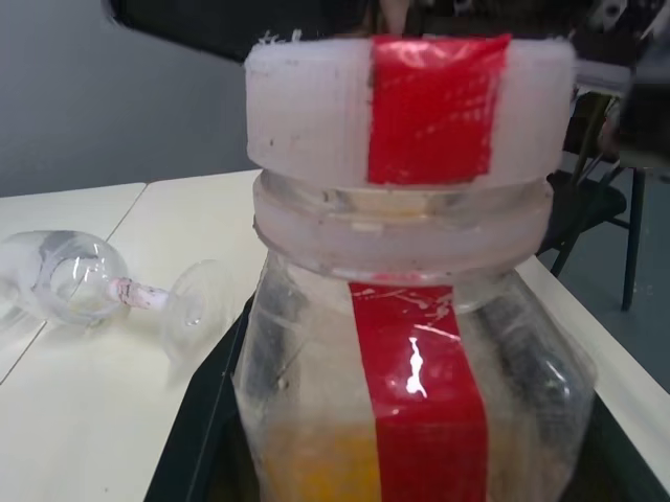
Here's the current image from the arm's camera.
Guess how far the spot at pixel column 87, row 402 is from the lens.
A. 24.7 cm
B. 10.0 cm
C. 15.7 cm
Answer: A. 24.7 cm
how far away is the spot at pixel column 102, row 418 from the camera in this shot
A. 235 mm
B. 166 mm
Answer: A. 235 mm
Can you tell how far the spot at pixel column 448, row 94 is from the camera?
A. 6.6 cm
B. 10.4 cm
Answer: A. 6.6 cm
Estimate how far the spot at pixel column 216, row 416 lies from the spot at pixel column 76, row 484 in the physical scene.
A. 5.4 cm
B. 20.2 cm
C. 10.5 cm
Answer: B. 20.2 cm
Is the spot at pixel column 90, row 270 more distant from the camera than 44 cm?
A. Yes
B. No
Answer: B. No
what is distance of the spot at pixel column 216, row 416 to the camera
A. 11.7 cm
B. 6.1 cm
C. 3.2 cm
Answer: B. 6.1 cm
